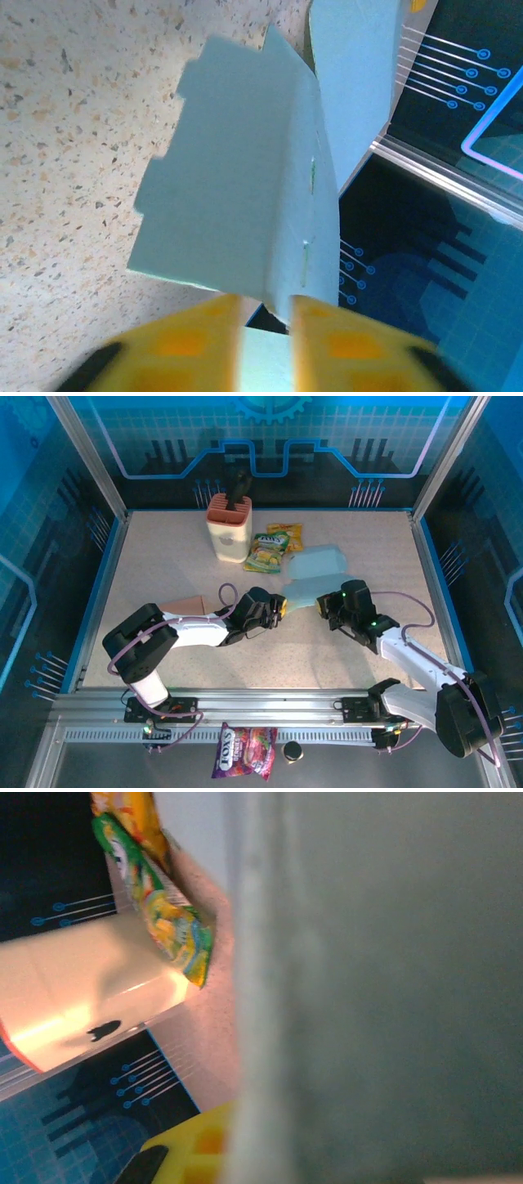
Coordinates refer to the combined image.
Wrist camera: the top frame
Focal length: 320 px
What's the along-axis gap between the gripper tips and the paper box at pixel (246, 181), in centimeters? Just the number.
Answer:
3.4
